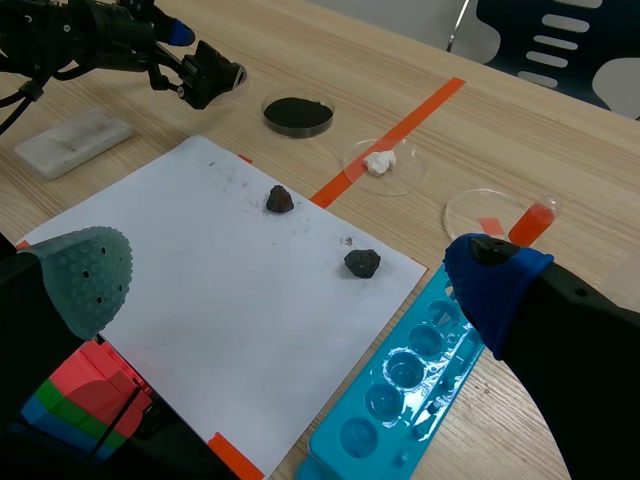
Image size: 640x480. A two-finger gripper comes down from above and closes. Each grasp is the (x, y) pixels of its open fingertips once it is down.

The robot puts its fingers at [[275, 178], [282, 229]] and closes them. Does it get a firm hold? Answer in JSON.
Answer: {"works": true}

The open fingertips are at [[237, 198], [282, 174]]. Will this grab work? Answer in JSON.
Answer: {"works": false, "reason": "misses"}

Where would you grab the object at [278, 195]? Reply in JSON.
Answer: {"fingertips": [[275, 221], [285, 184]]}

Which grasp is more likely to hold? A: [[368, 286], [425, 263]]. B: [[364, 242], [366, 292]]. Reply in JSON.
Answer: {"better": "B", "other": "misses"}

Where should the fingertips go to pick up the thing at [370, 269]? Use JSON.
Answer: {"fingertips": [[361, 247], [363, 286]]}

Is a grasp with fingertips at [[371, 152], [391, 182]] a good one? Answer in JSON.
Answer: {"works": true}

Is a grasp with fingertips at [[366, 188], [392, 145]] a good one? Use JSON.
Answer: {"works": true}

